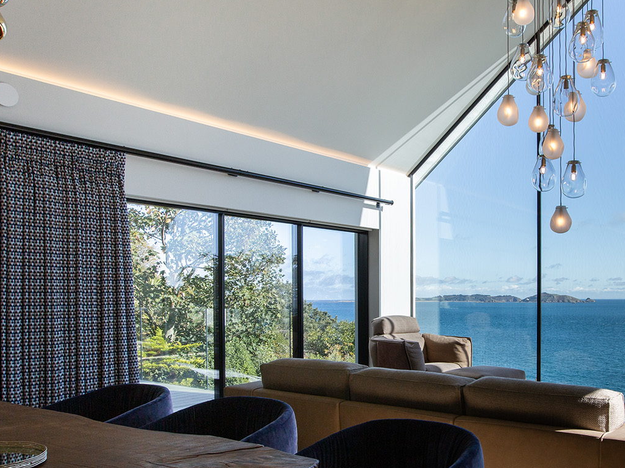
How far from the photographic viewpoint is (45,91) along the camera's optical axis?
176 inches

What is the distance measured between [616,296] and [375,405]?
4141mm

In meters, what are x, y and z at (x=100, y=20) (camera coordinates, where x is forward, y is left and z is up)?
(4.28, 1.32, 1.36)

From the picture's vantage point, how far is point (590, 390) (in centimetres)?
238

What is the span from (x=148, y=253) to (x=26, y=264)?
1032mm

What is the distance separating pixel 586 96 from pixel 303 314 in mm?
3974

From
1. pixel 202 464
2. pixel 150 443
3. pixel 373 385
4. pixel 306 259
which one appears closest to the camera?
pixel 202 464

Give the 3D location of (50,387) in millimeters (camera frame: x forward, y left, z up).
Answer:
(4186, 1637, -990)

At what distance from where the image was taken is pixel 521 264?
664cm

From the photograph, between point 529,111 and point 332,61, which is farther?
point 529,111

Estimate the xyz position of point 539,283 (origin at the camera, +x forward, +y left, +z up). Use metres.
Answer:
(6.41, -2.50, -0.54)

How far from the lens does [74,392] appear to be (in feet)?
14.1

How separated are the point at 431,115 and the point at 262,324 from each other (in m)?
2.99

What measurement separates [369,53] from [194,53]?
1.59 meters

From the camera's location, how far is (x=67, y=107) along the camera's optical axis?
15.0 ft

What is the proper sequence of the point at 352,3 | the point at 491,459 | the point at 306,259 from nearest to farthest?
the point at 491,459
the point at 352,3
the point at 306,259

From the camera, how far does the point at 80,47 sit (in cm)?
438

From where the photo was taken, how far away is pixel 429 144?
735 cm

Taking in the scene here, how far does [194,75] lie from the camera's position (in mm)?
4976

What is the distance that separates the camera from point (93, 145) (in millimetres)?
4617

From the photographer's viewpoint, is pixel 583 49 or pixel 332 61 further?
pixel 332 61

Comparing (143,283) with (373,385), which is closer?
(373,385)

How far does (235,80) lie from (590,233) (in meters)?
3.92
